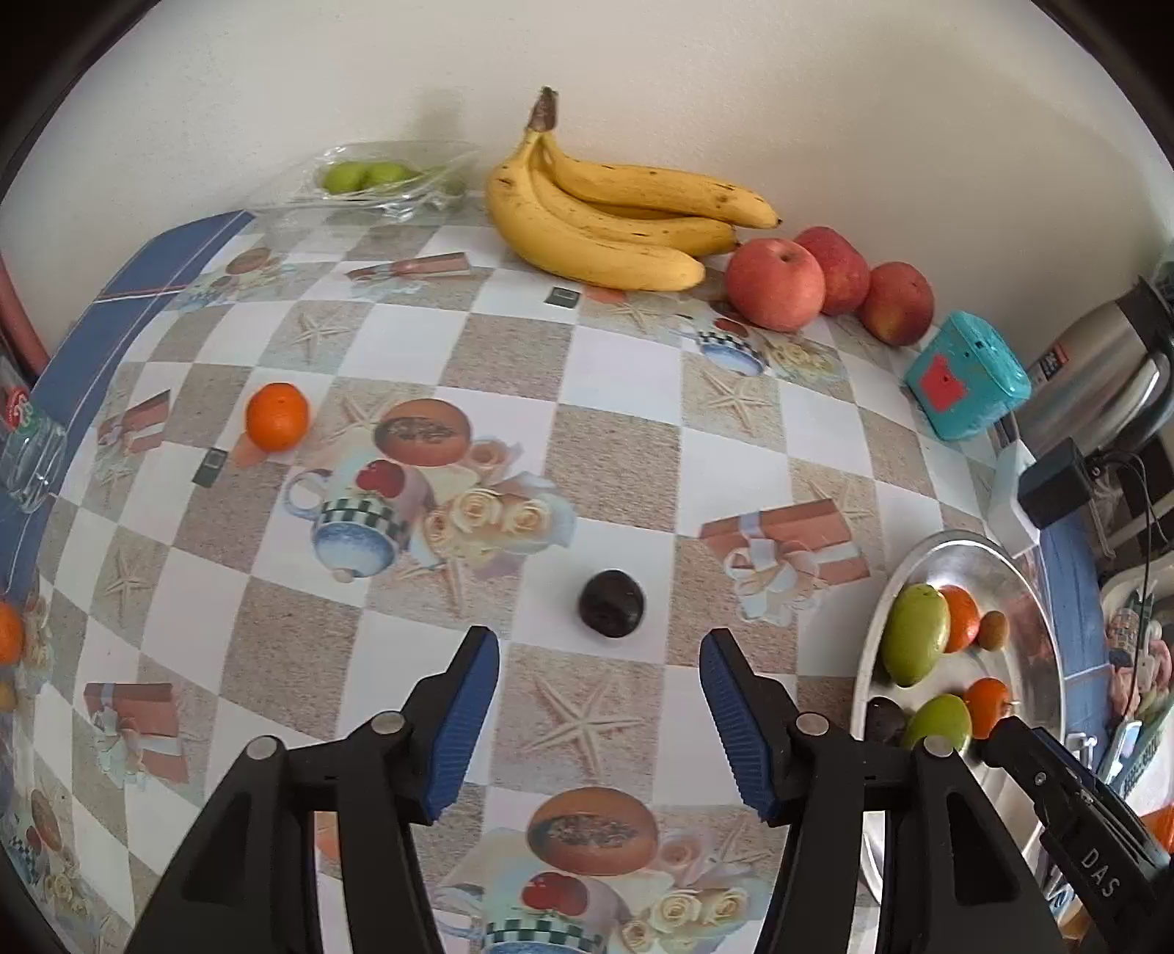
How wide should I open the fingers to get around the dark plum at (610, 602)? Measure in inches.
The span of the dark plum at (610, 602) from edge to edge is 1.0 in.
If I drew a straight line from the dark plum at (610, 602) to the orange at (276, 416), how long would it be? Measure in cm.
Taking depth into account, the dark plum at (610, 602) and the orange at (276, 416) are 18.6 cm apart.
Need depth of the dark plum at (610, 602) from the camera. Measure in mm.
The dark plum at (610, 602) appears at a camera distance of 173 mm.
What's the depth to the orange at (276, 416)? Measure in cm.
The orange at (276, 416) has a depth from the camera of 18.1 cm.
